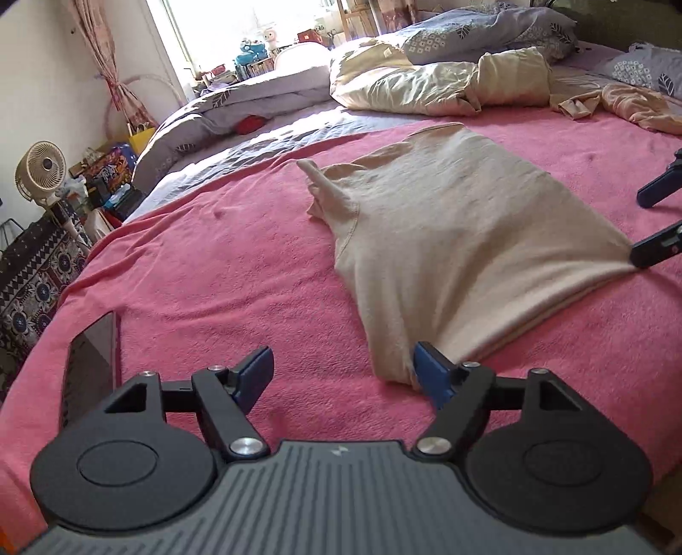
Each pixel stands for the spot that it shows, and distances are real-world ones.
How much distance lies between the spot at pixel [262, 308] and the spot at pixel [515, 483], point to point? 19.9 cm.
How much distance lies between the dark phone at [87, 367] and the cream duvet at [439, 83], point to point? 70.5 cm.
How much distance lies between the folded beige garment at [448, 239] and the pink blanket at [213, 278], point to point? 20.7 cm.
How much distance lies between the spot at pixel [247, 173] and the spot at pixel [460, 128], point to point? 36.8 cm.
